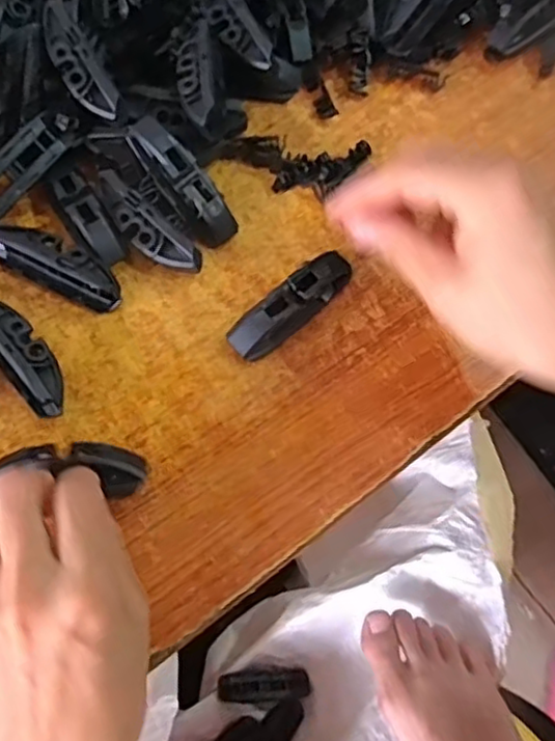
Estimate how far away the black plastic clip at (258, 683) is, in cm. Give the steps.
Edge pixels: (216, 692), (309, 679)
Real size: about 7.5 cm
Size in pixels = sqrt((309 - 216)^2 + (692 - 679)^2) = 94 px
Focal length: about 680 px
Distance from the camera = focal length * real size / size in pixels = 680 * 7.5 / 94 = 54.3 cm
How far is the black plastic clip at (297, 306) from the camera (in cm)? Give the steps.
Edge pixels: (236, 353), (346, 259)
Real size: about 7.1 cm
Size in pixels = sqrt((346 - 236)^2 + (353 - 259)^2) = 145 px
Distance from the camera = focal length * real size / size in pixels = 680 * 7.1 / 145 = 33.3 cm
